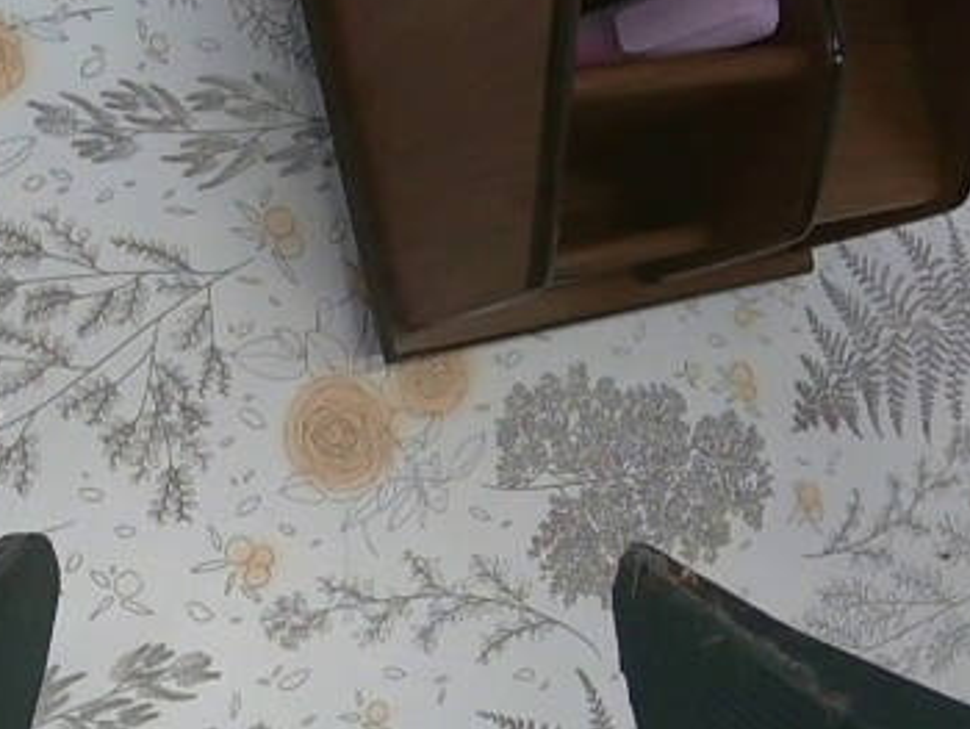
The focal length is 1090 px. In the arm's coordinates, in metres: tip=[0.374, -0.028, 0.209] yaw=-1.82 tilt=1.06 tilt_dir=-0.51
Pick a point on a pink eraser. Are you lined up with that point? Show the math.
Pink eraser: at (724, 6)
Where the gripper would land if lowered straight down: (59, 563)
Gap right in the picture ~ 0.161 m
Gap up in the picture ~ 0.159 m
Picture right, in the arm's axes = (cos(yaw), sin(yaw)) = (cos(-1.82), sin(-1.82)) = (-0.247, -0.969)
Picture up, in the arm's axes = (-sin(yaw), cos(yaw)) = (0.969, -0.247)
Move = gap right * picture right + gap up * picture up = 0.161 * (-0.247, -0.969) + 0.159 * (0.969, -0.247) = (0.114, -0.195) m
Goal = tip + move = (0.374, -0.028) + (0.114, -0.195) = (0.488, -0.223) m
Length of the move = sqrt(0.114**2 + (-0.195)**2) = 0.226 m
Lined up (within 0.02 m)? 0.226 >= 0.02, so no
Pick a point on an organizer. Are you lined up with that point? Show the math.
Organizer: at (527, 192)
Where the gripper would land if lowered straight down: (59, 563)
Gap right in the picture ~ 0.095 m
Gap up in the picture ~ 0.095 m
Picture right, in the arm's axes = (cos(yaw), sin(yaw)) = (cos(-1.82), sin(-1.82)) = (-0.247, -0.969)
Picture up, in the arm's axes = (-sin(yaw), cos(yaw)) = (0.969, -0.247)
Move = gap right * picture right + gap up * picture up = 0.095 * (-0.247, -0.969) + 0.095 * (0.969, -0.247) = (0.069, -0.116) m
Goal = tip + move = (0.374, -0.028) + (0.069, -0.116) = (0.443, -0.144) m
Length of the move = sqrt(0.069**2 + (-0.116)**2) = 0.135 m
Lined up (within 0.02 m)? 0.135 >= 0.02, so no
